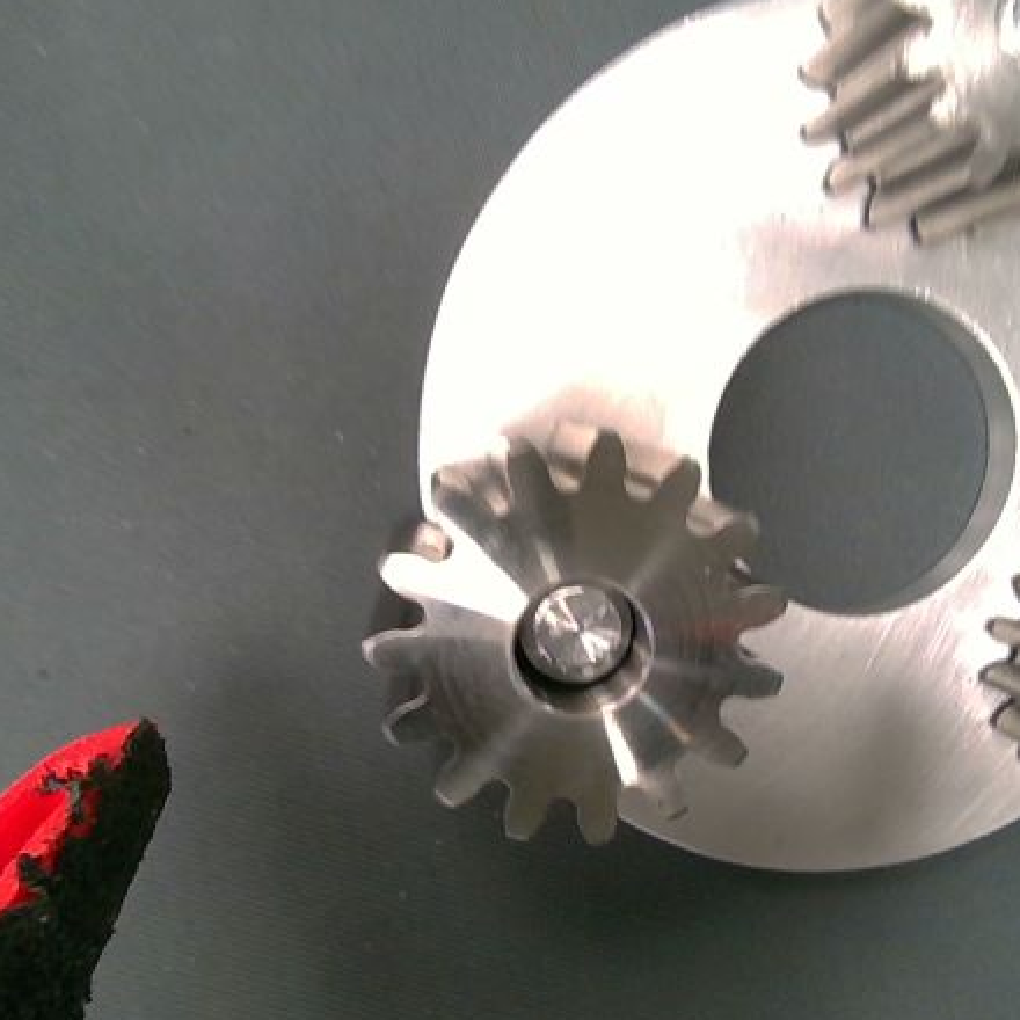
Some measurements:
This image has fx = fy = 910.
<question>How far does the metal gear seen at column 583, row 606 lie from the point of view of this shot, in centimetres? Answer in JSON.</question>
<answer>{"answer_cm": 10.7}</answer>
